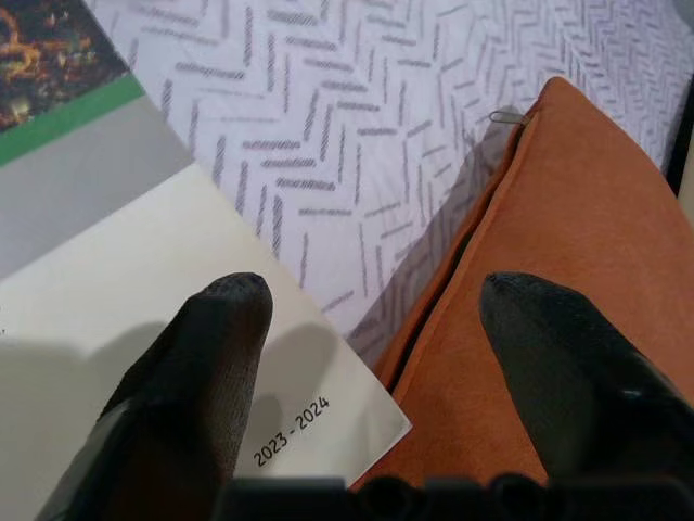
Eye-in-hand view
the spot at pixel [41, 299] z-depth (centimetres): 16.1
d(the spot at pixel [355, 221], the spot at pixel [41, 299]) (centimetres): 15.1
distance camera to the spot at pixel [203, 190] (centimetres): 20.1
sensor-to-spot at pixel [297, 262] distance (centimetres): 22.5
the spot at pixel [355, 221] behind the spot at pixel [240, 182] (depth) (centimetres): 3.8
